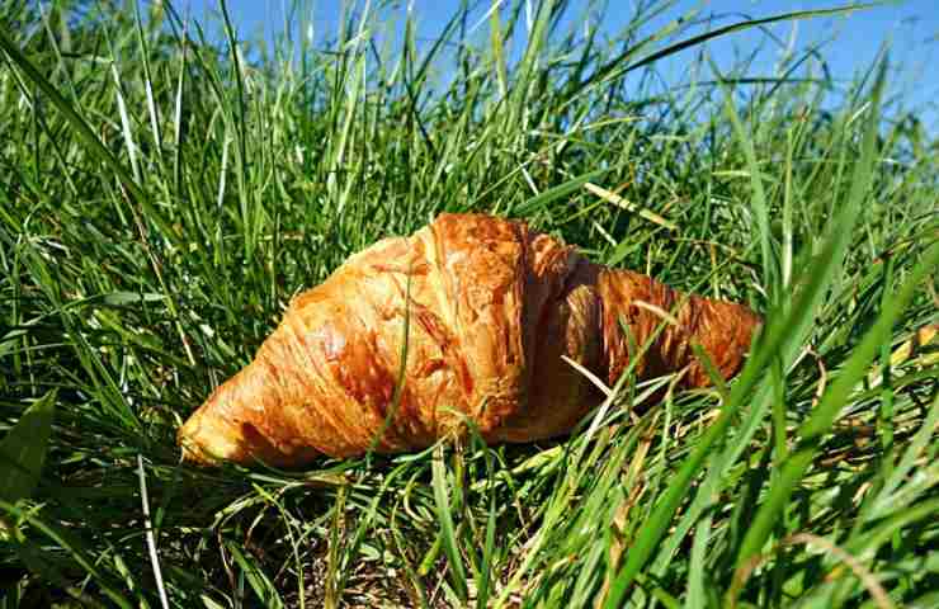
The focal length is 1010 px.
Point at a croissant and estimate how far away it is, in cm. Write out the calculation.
Position in the image: (457, 345)
Edges: (183, 426), (746, 310)
Size in pixels = √((746 − 183)² + (426 − 310)²) = 575 px
Physical size ≈ 15.5 cm
Depth = focal length × physical size ÷ size in pixels = 1010 × 15.5 ÷ 575 = 27.2 cm
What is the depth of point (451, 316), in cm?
26.2
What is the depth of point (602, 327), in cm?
28.1
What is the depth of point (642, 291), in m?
0.29
